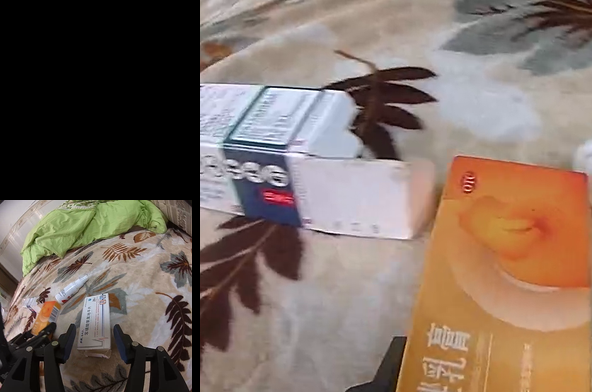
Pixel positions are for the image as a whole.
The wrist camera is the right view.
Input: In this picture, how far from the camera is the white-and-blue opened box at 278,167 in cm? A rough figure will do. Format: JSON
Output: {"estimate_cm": 15}
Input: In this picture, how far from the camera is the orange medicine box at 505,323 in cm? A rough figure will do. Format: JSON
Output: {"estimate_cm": 10}
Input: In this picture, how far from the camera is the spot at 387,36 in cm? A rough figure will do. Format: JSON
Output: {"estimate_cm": 24}
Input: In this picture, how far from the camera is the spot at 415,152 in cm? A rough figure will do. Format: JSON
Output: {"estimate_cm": 18}
